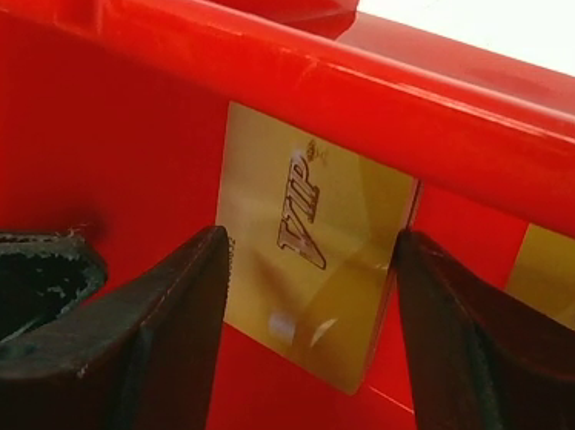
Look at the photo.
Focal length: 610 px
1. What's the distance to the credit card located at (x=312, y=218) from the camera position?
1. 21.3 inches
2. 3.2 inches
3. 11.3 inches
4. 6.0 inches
4.
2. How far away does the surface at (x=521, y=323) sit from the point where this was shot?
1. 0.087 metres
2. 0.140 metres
1.
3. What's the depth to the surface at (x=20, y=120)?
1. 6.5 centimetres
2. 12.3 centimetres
2.
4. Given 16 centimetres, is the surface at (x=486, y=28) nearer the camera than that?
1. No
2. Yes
1.
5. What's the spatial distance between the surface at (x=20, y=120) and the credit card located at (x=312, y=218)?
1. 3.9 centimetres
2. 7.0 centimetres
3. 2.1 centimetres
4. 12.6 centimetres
2.
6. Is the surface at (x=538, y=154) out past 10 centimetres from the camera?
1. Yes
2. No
2.
